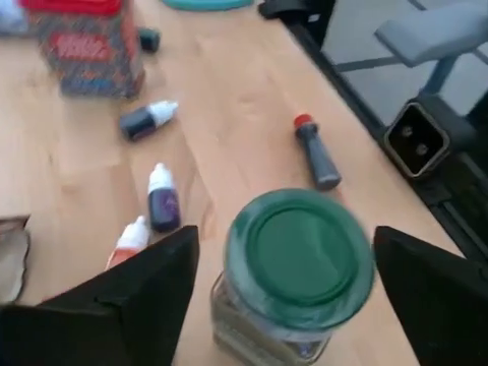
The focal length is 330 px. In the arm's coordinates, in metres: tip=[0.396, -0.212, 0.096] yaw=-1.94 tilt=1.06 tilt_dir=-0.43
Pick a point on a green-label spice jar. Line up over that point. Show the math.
Green-label spice jar: at (291, 290)
Spot straight below the gripper: (289, 243)
Offset right in the image: about -0.002 m
Offset up in the image: about -0.021 m
Image right, in the arm's axes = (cos(yaw), sin(yaw)) = (cos(-1.94), sin(-1.94)) = (-0.361, -0.933)
Image up, in the arm's axes = (-sin(yaw), cos(yaw)) = (0.933, -0.361)
Move = offset right * image right + offset up * image up = -0.002 * (-0.361, -0.933) + (-0.021) * (0.933, -0.361) = (-0.019, 0.009) m
New position = tip + move = (0.396, -0.212) + (-0.019, 0.009) = (0.377, -0.203) m
Length of the move = sqrt((-0.019)^2 + 0.009^2) = 0.021 m
Lined up already (within 0.02 m)? 0.021 >= 0.02, so no
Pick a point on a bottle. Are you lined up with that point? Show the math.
Bottle: at (162, 193)
Spot straight below the gripper: (289, 243)
Offset right in the image: about -0.064 m
Offset up in the image: about 0.074 m
Image right, in the arm's axes = (cos(yaw), sin(yaw)) = (cos(-1.94), sin(-1.94)) = (-0.361, -0.933)
Image up, in the arm's axes = (-sin(yaw), cos(yaw)) = (0.933, -0.361)
Move = offset right * image right + offset up * image up = -0.064 * (-0.361, -0.933) + 0.074 * (0.933, -0.361) = (0.092, 0.033) m
New position = tip + move = (0.396, -0.212) + (0.092, 0.033) = (0.488, -0.179) m
Length of the move = sqrt(0.092^2 + 0.033^2) = 0.098 m
Lined up (within 0.02 m)? 0.098 >= 0.02, so no
